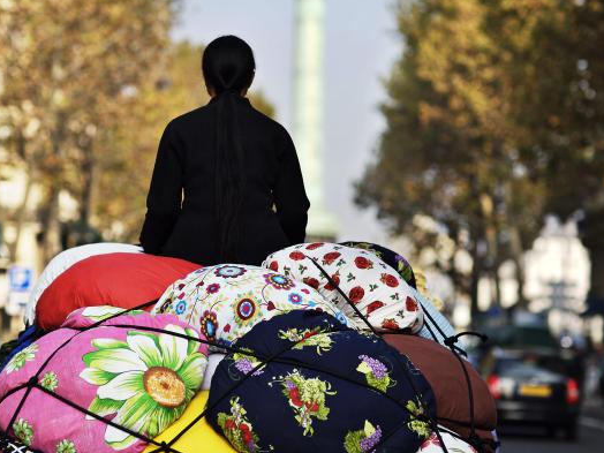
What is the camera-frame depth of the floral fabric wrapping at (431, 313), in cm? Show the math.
Edges: (354, 241), (445, 345)
Actual span across the line of sight: about 39.4 cm
Span in pixels = sqrt((445 - 354)^2 + (345 - 241)^2) = 138 px
Focal length: about 2540 px
Depth = focal length * actual span / span in pixels = 2540 * 39.4 / 138 = 725.2 cm
